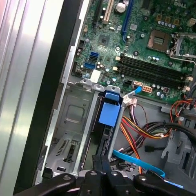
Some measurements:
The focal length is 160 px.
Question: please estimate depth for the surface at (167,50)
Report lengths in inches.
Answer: That's 13.5 in.

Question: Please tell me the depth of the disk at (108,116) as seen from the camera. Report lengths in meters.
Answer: The camera is 0.200 m from the disk at (108,116).

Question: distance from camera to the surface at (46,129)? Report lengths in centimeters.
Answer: It's 18.0 cm away.

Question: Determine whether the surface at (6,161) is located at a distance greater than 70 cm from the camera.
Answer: No

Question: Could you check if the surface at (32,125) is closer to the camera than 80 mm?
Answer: No

